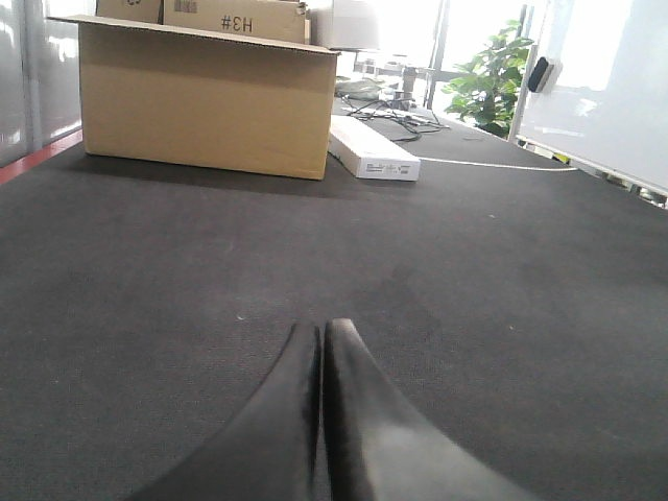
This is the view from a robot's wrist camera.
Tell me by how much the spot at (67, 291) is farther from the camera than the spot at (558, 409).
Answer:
8.1 cm
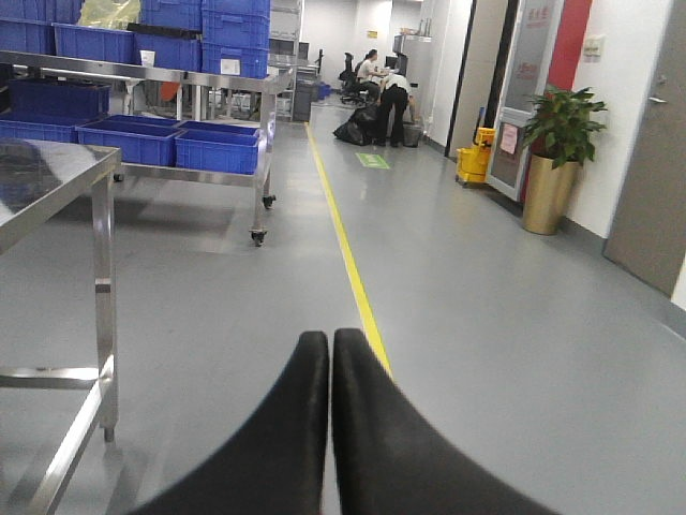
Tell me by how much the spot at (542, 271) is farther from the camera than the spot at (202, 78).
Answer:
48.6 cm
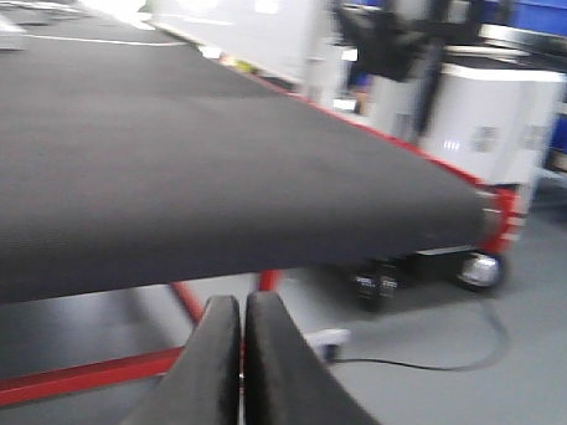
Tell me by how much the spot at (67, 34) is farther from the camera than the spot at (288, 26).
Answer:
34.7 cm
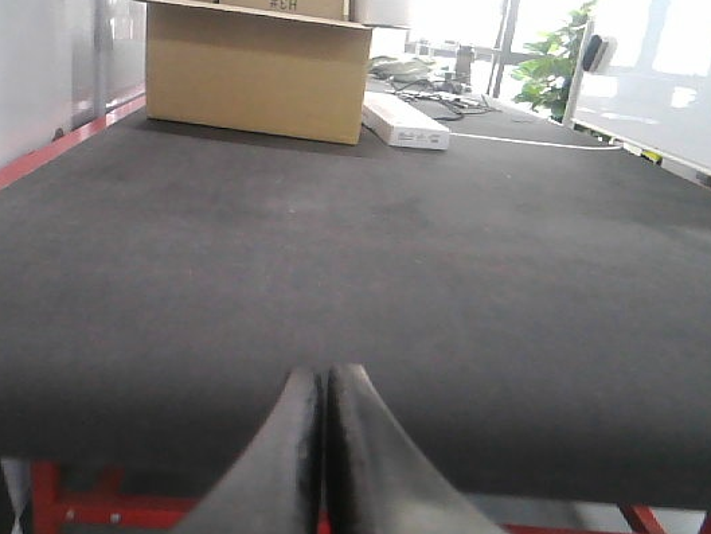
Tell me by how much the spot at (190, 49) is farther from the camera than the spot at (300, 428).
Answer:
123.7 cm
